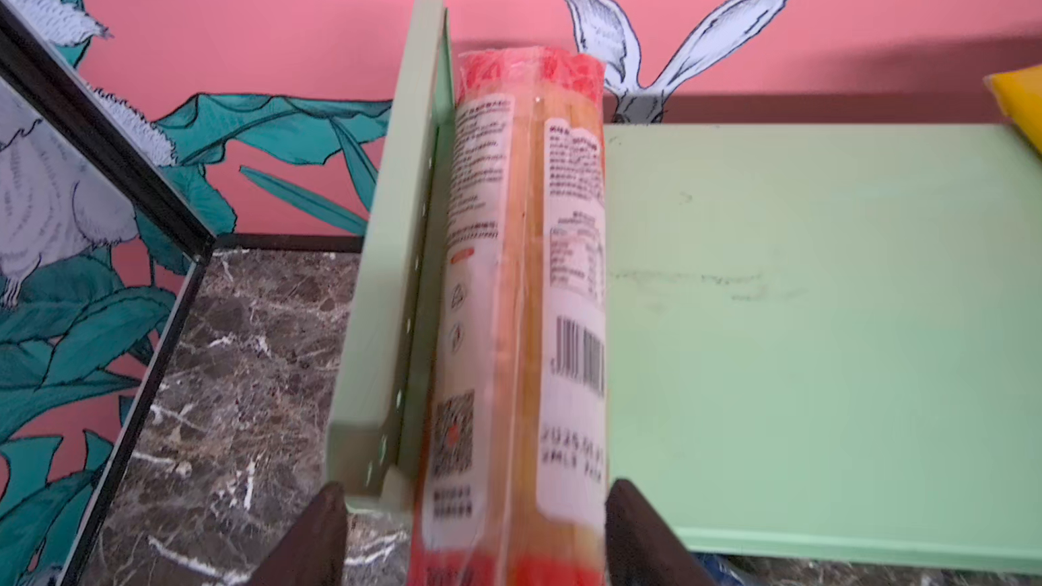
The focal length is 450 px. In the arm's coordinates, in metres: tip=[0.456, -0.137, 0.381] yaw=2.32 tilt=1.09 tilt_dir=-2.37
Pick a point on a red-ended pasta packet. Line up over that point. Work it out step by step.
Red-ended pasta packet: at (511, 274)
Where the gripper would land: (474, 529)
Error right in the image ≈ 0.015 m
Error up in the image ≈ 0.079 m
Image right, in the arm's axes = (cos(yaw), sin(yaw)) = (cos(2.32), sin(2.32)) = (-0.681, 0.732)
Image up, in the arm's axes = (-sin(yaw), cos(yaw)) = (-0.732, -0.681)
Move = error right · image right + error up · image up = 0.015 · (-0.681, 0.732) + 0.079 · (-0.732, -0.681) = (-0.068, -0.043) m
Goal = tip + move = (0.456, -0.137) + (-0.068, -0.043) = (0.388, -0.180) m
Distance to move = √((-0.068)² + (-0.043)²) = 0.080 m
Lined up before the move (within 0.02 m)? 0.080 ≥ 0.02, so no
